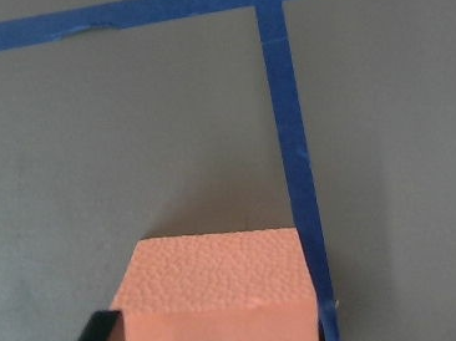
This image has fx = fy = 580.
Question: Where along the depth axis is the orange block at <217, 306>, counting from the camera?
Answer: Roughly 15.9 cm

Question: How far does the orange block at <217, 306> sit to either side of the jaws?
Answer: 2.2 cm to the left

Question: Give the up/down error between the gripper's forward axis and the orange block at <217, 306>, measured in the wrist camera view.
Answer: 0.5 cm up

